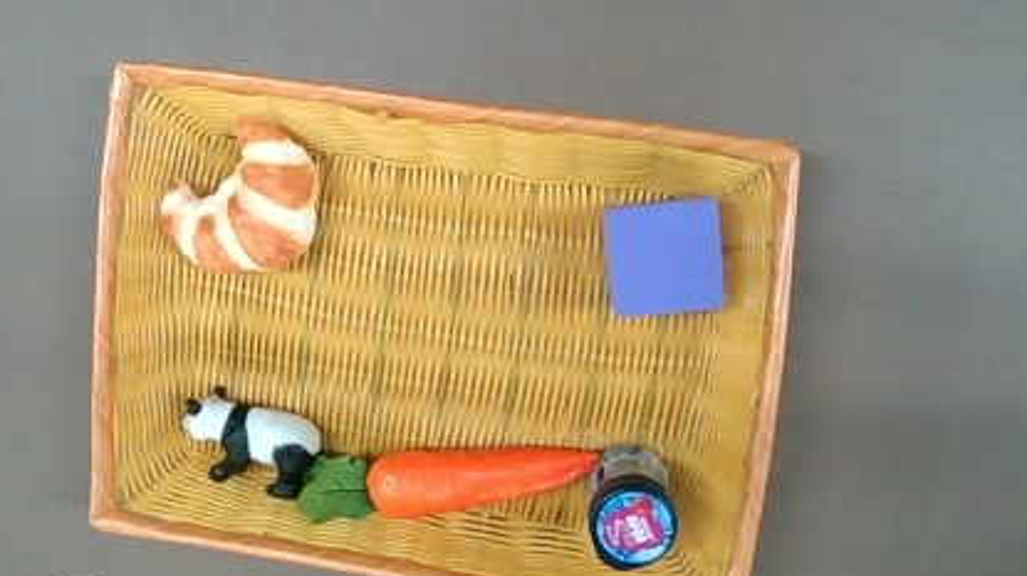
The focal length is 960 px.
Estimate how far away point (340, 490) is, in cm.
58.8
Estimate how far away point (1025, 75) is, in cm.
55.5
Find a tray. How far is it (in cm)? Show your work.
Location: (446, 297)
Opposite edges: (94, 310), (777, 392)
Size in the image = √((777 - 94)² + (392 - 310)²) = 688 px
Actual size ≈ 39.8 cm
Depth = focal length × actual size / size in the image = 960 × 39.8 / 688 = 55.5 cm
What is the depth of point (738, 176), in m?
0.54
